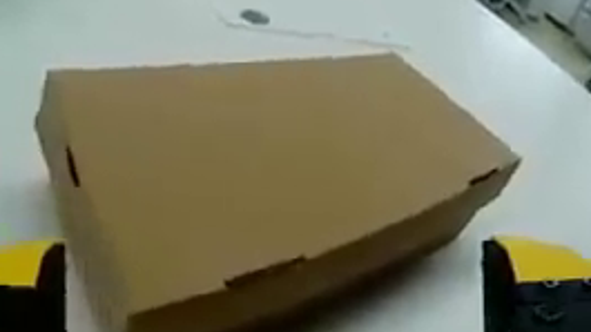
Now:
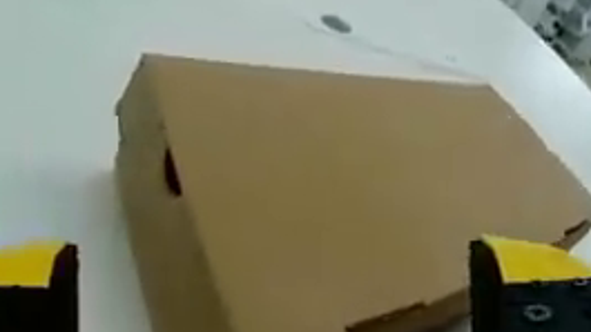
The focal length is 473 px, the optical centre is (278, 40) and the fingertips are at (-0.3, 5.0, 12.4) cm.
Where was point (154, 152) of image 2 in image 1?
[62, 155]
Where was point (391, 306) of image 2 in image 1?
[273, 261]
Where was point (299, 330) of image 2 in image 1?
[187, 286]
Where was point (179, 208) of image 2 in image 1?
[83, 198]
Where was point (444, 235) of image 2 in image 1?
[345, 195]
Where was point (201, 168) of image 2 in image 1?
[103, 164]
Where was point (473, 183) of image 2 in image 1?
[378, 147]
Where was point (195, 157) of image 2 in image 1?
[97, 155]
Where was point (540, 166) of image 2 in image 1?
[448, 121]
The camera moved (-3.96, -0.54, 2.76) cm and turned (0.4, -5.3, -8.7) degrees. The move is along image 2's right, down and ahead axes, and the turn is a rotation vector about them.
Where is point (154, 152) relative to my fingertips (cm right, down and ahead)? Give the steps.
Same point in image 1: (62, 155)
Lens distortion: too large to triangulate
Depth ≈ 19.6 cm
Right of the camera ≈ -5.4 cm
Down from the camera ≈ 4.9 cm
From the fingertips = (right, down, depth) − fingertips = (-5.4, 4.9, 19.6) − (-0.3, 5.0, 12.4) = (-5.1, -0.1, 7.2) cm
Between the fingers? no
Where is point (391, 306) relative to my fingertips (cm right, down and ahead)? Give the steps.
Same point in image 1: (273, 261)
Lens distortion: too large to triangulate
Depth ≈ 15.5 cm
Right of the camera ≈ 4.3 cm
Down from the camera ≈ 10.1 cm
From the fingertips = (right, down, depth) − fingertips = (4.3, 10.1, 15.5) − (-0.3, 5.0, 12.4) = (4.6, 5.1, 3.1) cm
Between the fingers? no
